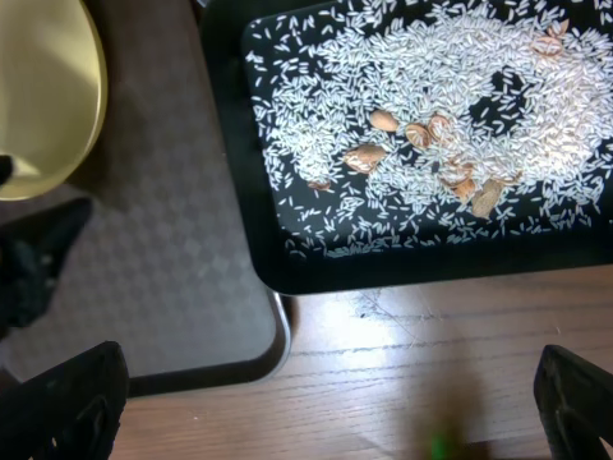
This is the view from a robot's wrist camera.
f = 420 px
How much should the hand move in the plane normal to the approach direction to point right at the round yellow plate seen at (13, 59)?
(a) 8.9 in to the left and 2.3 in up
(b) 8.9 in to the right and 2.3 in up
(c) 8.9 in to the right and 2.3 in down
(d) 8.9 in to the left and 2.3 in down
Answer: (a)
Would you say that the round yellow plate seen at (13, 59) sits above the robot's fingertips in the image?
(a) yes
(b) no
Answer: (a)
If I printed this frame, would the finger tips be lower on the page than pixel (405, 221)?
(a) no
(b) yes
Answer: (b)
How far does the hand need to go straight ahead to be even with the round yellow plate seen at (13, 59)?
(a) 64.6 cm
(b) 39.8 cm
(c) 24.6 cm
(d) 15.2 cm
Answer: (c)
